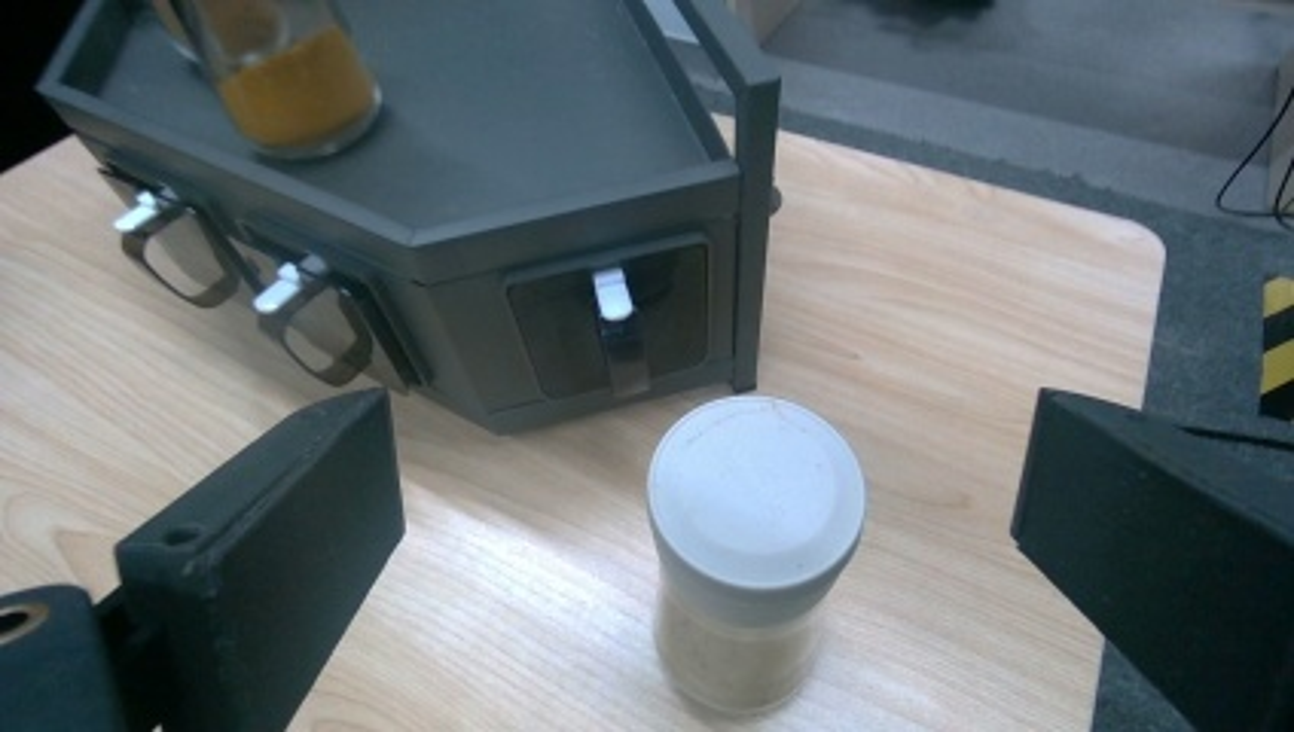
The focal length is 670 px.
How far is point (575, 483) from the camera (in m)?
0.402
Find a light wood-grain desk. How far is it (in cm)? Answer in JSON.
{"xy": [947, 321], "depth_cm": 46.1}
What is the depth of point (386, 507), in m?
0.090
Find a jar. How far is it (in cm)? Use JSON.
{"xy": [755, 550], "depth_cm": 20.9}
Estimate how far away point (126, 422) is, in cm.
45.5
